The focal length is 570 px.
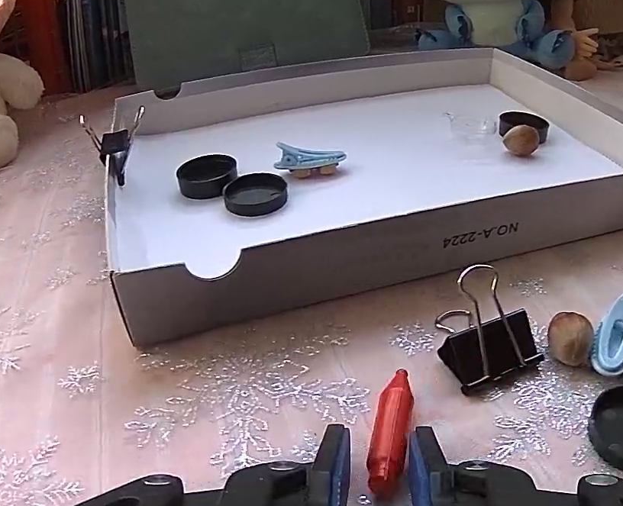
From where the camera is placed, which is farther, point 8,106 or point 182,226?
point 8,106

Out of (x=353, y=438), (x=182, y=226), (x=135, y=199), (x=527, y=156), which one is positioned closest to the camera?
(x=353, y=438)

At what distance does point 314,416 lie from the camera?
181 millimetres

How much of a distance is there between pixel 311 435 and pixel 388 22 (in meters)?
0.531

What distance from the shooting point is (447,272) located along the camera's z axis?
9.42 inches

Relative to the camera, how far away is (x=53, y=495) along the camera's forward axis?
0.510 feet

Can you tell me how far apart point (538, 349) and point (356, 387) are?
0.231 ft

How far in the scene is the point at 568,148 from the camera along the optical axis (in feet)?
1.120

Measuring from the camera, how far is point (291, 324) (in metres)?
0.219

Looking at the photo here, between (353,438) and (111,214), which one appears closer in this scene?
(353,438)

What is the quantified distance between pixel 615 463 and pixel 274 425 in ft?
0.364

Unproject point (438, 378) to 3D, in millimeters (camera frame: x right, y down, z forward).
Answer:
(44, 44, 191)

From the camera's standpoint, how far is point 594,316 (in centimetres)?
21.1

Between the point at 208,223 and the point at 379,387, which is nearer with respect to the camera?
the point at 379,387

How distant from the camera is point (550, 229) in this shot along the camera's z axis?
0.800ft

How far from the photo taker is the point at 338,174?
31.7 centimetres

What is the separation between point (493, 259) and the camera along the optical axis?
0.795 feet

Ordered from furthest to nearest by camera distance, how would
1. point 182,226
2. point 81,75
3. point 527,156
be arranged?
1. point 81,75
2. point 527,156
3. point 182,226

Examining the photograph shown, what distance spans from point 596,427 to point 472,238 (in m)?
0.097

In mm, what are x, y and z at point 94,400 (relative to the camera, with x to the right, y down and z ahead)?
(-79, 51, 190)

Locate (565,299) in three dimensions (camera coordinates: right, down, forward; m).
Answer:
(0.105, 0.018, 0.220)

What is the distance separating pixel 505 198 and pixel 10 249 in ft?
0.820

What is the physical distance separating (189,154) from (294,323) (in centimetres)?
17.8
